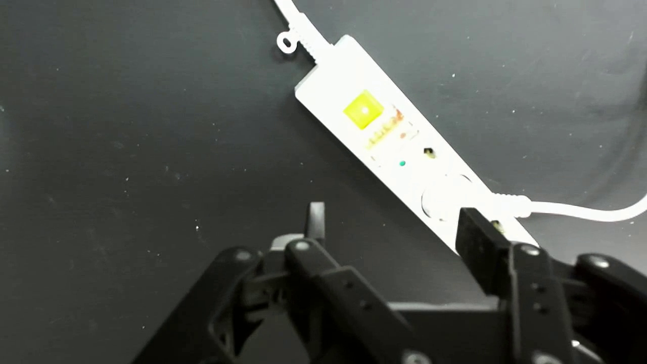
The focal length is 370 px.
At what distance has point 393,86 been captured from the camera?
26.5 cm

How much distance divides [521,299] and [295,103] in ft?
0.693

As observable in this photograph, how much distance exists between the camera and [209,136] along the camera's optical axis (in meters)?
0.277

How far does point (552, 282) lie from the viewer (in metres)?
0.098

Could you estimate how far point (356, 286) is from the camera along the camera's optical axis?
0.095 m

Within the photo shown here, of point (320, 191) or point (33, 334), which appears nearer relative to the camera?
point (320, 191)

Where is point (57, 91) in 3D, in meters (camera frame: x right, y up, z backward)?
(-0.187, 0.064, -0.259)

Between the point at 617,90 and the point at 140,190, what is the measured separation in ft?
1.219

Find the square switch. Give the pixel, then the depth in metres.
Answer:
[364,109], 0.264 metres

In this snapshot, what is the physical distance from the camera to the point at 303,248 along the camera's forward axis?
122 mm

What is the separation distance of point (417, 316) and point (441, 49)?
0.219 m

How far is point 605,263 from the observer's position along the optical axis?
0.374ft

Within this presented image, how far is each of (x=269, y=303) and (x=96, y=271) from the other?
0.269 m

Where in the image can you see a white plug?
(511, 204)

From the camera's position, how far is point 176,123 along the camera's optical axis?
0.893ft

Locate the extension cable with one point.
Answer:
(414, 170)

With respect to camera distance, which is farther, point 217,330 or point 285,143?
point 285,143

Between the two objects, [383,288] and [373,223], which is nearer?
[373,223]

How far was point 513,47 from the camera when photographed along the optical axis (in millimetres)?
263

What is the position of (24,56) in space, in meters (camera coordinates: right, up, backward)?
(-0.203, 0.086, -0.250)
